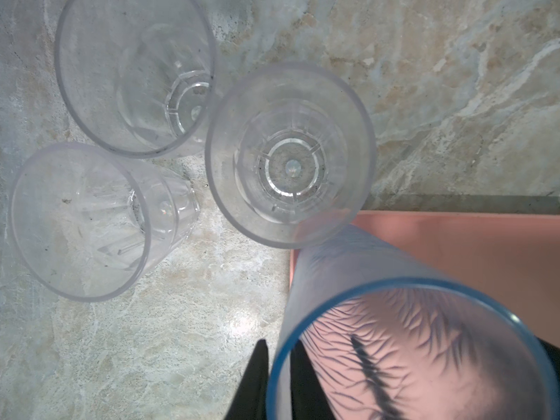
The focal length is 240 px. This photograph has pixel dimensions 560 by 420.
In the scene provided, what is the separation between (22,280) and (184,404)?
20.7cm

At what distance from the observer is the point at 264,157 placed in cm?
20.2

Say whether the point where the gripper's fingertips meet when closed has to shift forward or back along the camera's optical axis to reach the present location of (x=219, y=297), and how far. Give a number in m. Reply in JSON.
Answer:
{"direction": "forward", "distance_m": 0.129}

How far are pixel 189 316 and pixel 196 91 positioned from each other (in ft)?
0.637

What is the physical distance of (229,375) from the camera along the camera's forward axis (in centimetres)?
23.2

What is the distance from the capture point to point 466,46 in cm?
18.3

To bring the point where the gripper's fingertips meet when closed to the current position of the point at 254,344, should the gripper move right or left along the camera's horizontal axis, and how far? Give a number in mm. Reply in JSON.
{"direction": "left", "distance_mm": 23}

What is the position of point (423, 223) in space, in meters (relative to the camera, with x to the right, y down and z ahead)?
(0.120, 0.011, 0.199)

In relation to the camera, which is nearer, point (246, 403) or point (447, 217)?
point (246, 403)

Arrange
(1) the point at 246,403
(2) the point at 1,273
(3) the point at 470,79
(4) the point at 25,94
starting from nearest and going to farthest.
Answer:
1. (1) the point at 246,403
2. (3) the point at 470,79
3. (4) the point at 25,94
4. (2) the point at 1,273

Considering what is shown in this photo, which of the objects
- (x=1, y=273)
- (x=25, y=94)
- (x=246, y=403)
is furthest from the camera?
(x=1, y=273)

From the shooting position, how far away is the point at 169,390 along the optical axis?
0.239 m

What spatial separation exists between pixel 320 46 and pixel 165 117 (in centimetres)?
14.1

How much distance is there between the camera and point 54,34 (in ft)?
0.677

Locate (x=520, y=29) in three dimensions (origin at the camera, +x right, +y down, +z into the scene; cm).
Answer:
(17.8, -12.5, 17.9)

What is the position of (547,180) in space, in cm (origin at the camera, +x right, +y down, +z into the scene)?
(21.3, -2.2, 19.0)

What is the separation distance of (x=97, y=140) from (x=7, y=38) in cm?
20.0

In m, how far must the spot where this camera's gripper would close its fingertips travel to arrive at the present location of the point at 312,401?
0.033

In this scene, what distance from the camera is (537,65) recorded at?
0.181 m

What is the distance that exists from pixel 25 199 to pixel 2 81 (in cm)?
16.7

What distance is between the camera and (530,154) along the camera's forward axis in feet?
0.618

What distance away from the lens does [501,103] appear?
0.186 m

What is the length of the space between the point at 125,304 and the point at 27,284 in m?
0.109

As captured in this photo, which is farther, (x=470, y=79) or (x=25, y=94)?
(x=25, y=94)

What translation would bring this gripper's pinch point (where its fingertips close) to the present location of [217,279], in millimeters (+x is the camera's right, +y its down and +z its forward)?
(-58, 9, 127)

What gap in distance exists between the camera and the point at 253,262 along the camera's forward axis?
0.217m

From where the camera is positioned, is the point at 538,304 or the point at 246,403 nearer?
the point at 246,403
